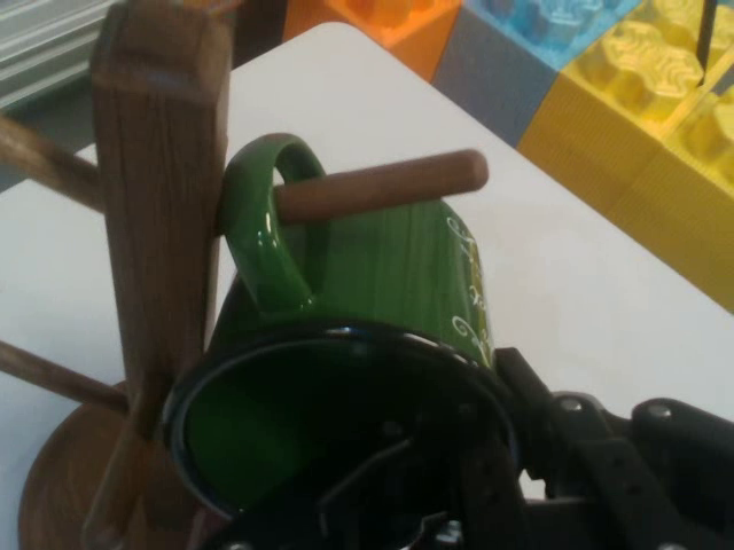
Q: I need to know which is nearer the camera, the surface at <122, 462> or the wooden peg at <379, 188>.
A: The wooden peg at <379, 188> is in front.
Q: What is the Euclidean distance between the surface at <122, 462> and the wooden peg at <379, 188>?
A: roughly 0.094 metres
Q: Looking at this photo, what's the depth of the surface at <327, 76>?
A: Estimated at 0.598 metres.
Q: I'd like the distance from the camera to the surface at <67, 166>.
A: Somewhere near 0.151 metres.
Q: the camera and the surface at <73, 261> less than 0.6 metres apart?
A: yes
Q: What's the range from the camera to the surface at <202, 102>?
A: The camera is 0.126 metres from the surface at <202, 102>.
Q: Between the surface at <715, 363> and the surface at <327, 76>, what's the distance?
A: The distance is about 0.385 metres.
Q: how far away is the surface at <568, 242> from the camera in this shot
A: Its depth is about 0.556 metres.
